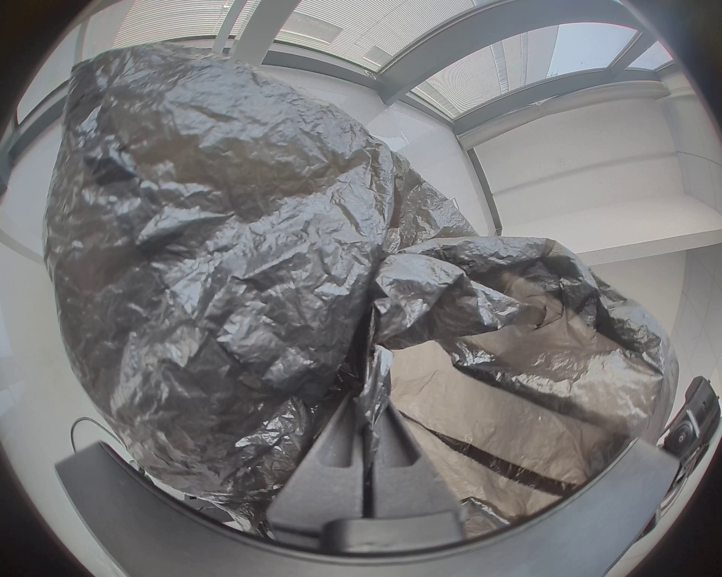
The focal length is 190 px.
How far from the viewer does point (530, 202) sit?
5.401 feet

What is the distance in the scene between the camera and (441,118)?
1268 mm

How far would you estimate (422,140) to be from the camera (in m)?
0.941

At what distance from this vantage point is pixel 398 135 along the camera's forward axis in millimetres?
769

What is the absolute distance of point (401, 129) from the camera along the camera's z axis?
0.797 meters

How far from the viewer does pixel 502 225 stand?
2.025 metres

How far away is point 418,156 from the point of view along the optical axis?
86.7cm

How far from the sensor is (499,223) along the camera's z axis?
203.4cm

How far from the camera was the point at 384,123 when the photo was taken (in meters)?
0.705

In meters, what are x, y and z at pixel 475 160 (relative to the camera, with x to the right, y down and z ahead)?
(1.338, -1.523, 1.814)
